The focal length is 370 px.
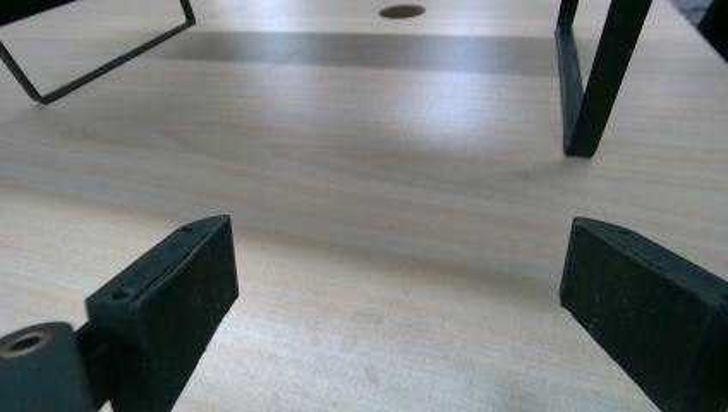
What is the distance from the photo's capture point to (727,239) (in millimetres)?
200

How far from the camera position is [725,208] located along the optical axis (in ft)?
0.710

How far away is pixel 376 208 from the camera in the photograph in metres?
0.240

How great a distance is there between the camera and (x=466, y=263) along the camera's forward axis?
205mm
